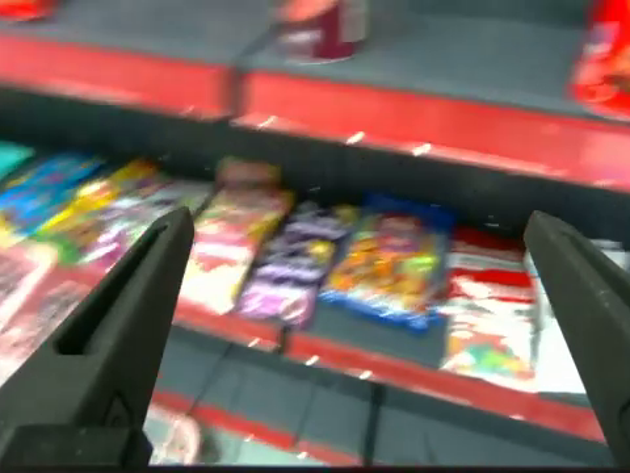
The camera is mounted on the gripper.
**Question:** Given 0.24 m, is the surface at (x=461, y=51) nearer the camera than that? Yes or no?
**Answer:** No

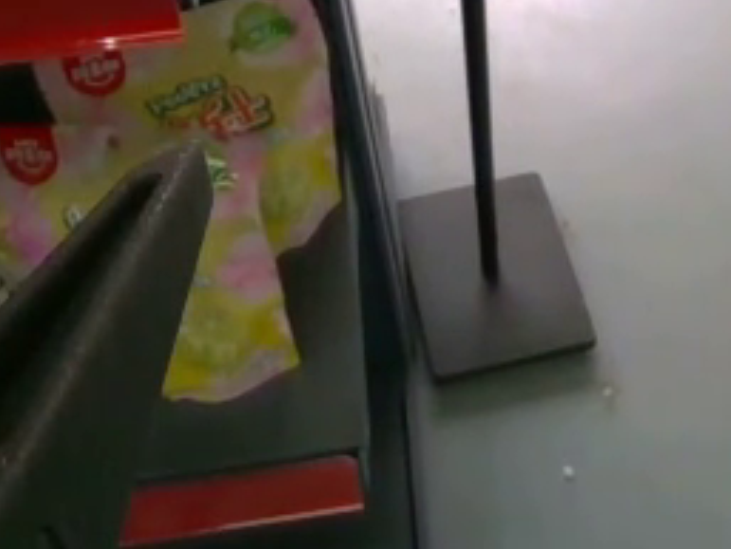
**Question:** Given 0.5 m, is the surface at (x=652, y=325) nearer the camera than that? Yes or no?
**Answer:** No

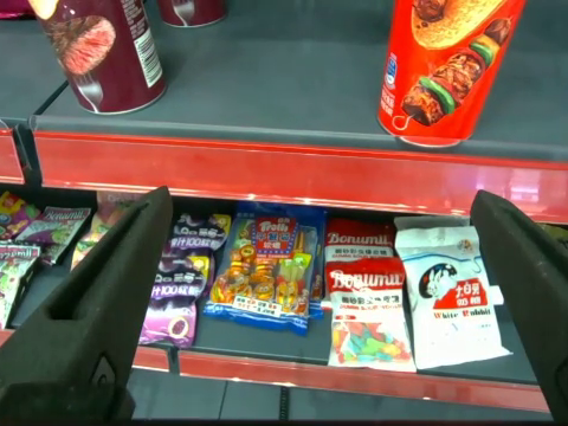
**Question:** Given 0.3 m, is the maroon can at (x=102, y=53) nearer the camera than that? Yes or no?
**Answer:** Yes

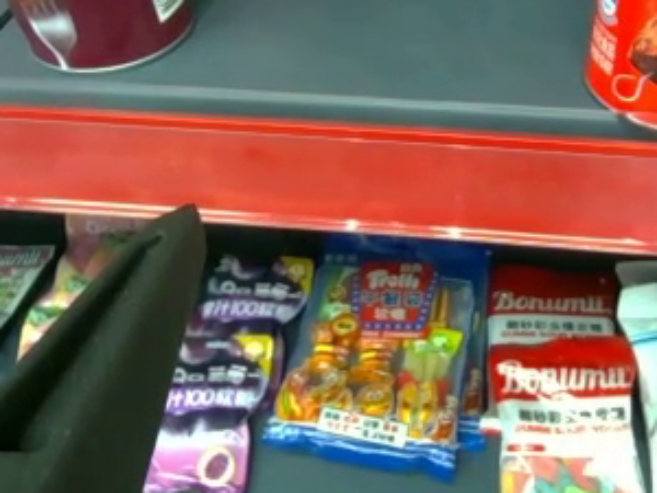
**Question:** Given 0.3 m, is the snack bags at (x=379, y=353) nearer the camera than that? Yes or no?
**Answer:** No

